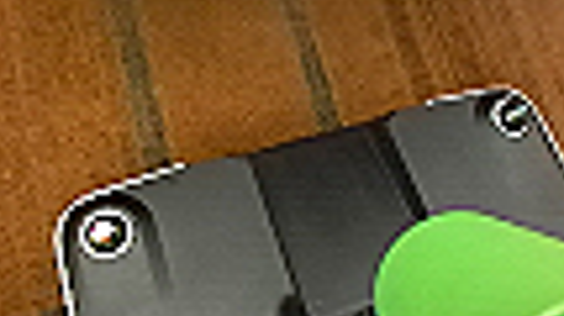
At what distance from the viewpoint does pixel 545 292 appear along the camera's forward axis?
102 millimetres

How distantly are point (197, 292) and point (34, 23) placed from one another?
0.621 meters

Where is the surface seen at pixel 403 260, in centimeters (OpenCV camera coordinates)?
(4.2, 3.5, 16.0)

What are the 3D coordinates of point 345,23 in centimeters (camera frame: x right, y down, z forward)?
(12.9, -27.1, 97.6)

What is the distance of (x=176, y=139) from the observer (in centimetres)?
85.2

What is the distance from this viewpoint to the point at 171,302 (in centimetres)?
50.1

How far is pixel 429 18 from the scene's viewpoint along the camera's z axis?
3.319ft

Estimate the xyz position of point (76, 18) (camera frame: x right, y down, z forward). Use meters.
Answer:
(-0.359, -0.245, 0.890)

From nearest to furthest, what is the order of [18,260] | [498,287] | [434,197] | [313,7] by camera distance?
[498,287] → [434,197] → [18,260] → [313,7]

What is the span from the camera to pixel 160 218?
20.85 inches

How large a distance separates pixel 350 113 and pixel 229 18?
0.293m

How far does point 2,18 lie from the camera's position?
34.20 inches

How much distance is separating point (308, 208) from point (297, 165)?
5.5 cm

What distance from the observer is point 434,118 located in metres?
0.632

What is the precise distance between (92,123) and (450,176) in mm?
590

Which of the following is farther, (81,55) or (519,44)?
(519,44)

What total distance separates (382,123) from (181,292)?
1.065 ft

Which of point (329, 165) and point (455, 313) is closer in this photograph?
point (455, 313)

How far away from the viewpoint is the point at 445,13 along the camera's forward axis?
1022 millimetres

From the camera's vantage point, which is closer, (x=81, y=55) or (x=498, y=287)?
(x=498, y=287)

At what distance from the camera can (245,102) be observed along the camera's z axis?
2.925ft

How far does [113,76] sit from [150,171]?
0.600ft

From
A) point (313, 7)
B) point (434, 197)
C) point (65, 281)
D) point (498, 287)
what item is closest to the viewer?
point (498, 287)
